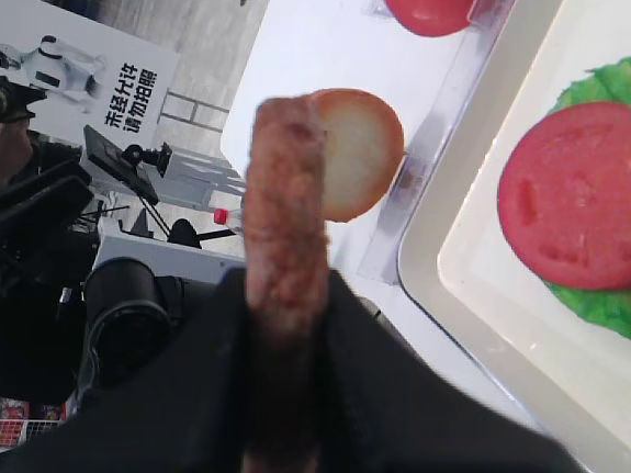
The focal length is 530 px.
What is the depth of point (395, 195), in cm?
38.6
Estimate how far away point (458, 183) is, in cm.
32.7
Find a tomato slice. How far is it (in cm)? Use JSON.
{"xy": [571, 193], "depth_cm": 23.4}
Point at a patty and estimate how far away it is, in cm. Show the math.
Location: (285, 222)
Edges: (244, 284), (328, 284)
Size in pixels = 328 − 244 = 84 px
Real size ≈ 1.5 cm
Depth = focal length × real size ÷ size in pixels = 530 × 1.5 ÷ 84 = 9.5 cm
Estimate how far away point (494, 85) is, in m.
0.312
